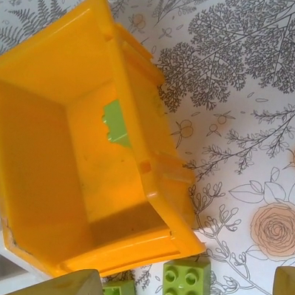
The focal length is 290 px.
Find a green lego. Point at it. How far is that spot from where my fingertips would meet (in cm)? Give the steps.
Where the fingertips would meet: at (187, 281), depth ≈ 9.3 cm
Green lego: at (187, 282), depth ≈ 20.5 cm
Ahead = object depth − fingertip depth = 20.5 − 9.3 = 11.2 cm
Right of the fingertips ≈ 0.1 cm
Down from the fingertips ≈ 4.3 cm
Straight-line distance = √(ahead² + right² + down²) = √(11.2² + 0.1² + 4.3²) = 12.0 cm
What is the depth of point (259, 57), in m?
0.221
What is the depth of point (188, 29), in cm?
24.6
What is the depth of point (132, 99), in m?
0.169
